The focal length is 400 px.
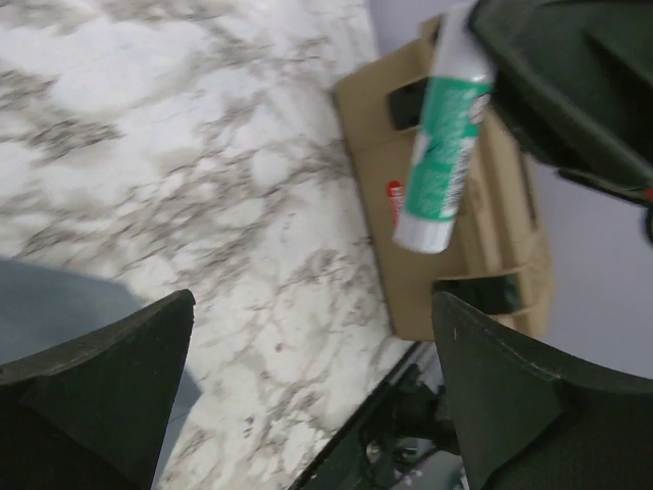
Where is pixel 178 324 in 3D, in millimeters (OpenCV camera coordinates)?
(-51, 25, 133)

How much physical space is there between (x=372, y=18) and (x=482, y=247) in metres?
0.522

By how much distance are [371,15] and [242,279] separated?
0.614 metres

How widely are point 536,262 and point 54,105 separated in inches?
22.73

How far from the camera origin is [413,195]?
14.6cm

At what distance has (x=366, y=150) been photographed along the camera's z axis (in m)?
0.585

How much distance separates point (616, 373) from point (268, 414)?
1.274 feet

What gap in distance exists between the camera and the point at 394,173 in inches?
22.32

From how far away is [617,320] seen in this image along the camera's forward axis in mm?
685

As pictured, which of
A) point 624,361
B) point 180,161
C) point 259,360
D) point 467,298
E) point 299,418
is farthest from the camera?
point 624,361

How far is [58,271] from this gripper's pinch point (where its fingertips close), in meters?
0.221

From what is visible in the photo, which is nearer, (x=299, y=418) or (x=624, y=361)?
(x=299, y=418)

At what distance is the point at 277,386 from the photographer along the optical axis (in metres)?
0.429

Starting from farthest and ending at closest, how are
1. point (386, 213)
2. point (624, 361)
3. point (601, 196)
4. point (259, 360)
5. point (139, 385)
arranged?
point (624, 361) > point (601, 196) > point (386, 213) > point (259, 360) > point (139, 385)

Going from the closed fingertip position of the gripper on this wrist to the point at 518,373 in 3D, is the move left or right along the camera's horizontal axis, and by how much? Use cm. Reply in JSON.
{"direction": "right", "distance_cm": 4.5}

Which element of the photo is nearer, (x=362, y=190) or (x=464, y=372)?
(x=464, y=372)

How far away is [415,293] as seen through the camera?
1.947 ft

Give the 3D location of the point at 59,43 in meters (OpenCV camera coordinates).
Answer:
(-0.204, -0.156, 0.299)

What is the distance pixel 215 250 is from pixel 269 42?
0.287 metres

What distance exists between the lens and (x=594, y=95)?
12.5cm

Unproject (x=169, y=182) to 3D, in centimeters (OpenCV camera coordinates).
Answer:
(-14.4, -6.1, 35.9)

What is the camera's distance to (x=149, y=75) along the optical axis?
0.357 m

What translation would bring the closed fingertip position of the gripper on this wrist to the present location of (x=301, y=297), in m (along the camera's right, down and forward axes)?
(-0.027, 0.038, 0.333)

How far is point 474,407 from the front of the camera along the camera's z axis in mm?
106

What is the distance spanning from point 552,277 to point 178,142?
0.610 metres

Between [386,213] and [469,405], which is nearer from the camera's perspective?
[469,405]

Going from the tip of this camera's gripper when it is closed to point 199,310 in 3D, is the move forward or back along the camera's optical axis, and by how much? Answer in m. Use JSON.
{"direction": "forward", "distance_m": 0.216}
